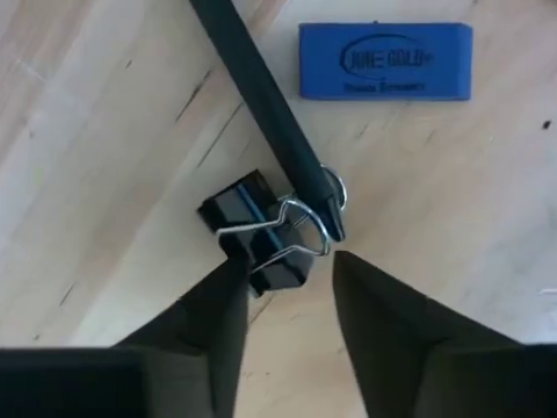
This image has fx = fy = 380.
(1) Which way would a fan aimed from the blue rectangular eraser at the black binder clip push the air, right or left as seen by the camera?
A: left B: right
Solution: A
(2) Would tapping the blue rectangular eraser from the left move it closer to the middle of the image?
A: yes B: no
Solution: B
(3) If the items were listed from top to bottom as they appear in the image, would the black binder clip come after the blue rectangular eraser?
A: no B: yes
Solution: B
